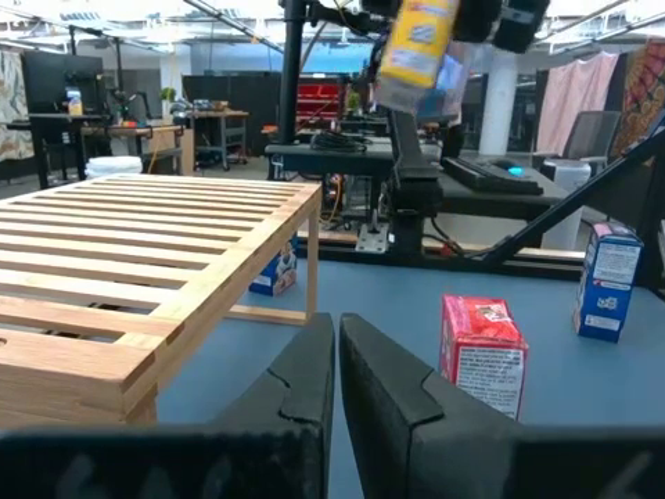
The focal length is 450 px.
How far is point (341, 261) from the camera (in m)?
0.772
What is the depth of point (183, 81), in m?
5.027
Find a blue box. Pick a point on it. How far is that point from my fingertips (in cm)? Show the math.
Where the fingertips would meet: at (337, 332), depth ≈ 11.0 cm
Blue box: at (614, 243), depth ≈ 48.8 cm
Forward = object depth − fingertip depth = 48.8 − 11.0 = 37.8 cm
Right of the fingertips ≈ 34.0 cm
Down from the fingertips ≈ -3.1 cm
Distance = √(forward² + right² + down²) = √(37.8² + 34.0² + (-3.1)²) = 50.9 cm
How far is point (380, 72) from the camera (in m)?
0.361
